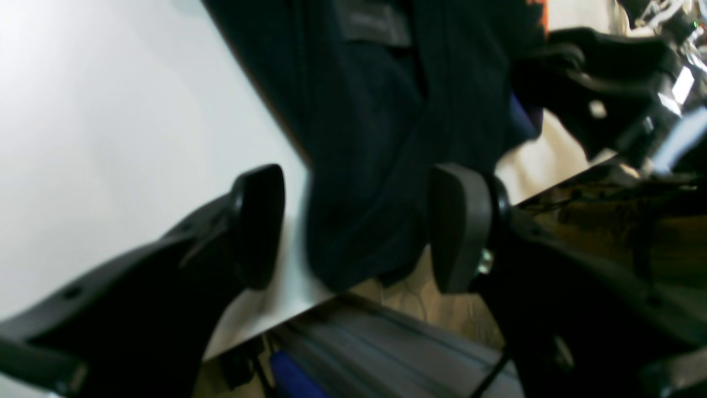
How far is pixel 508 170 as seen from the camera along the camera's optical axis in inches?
12.18

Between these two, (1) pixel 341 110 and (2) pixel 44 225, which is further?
(1) pixel 341 110

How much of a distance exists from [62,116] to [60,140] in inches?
0.41

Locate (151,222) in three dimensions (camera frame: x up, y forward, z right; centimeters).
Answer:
(-1.0, 14.3, -10.0)

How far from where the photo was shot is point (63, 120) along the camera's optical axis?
0.412 feet

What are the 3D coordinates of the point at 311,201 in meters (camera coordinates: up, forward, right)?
(0.000, 0.190, -0.030)

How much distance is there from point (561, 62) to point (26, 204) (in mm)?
359

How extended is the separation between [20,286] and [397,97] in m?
0.225

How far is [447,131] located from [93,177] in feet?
0.740

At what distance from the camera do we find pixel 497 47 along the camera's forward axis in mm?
267

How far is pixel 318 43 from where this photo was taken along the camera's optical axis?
18.4 cm

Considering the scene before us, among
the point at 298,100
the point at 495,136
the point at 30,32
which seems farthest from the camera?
the point at 495,136

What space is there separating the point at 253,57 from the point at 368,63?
78mm

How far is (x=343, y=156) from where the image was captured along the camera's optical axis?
0.194 metres

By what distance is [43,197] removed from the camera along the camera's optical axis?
0.404 feet

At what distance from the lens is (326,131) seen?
0.190 metres

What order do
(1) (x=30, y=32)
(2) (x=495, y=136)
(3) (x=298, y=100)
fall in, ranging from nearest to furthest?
(1) (x=30, y=32) → (3) (x=298, y=100) → (2) (x=495, y=136)

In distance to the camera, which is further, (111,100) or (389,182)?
(389,182)

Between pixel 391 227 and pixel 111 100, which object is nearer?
pixel 111 100

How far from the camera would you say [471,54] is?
253mm

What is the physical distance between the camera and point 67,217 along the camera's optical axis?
127mm

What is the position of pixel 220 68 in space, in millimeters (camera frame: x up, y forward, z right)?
(72, 162, -75)
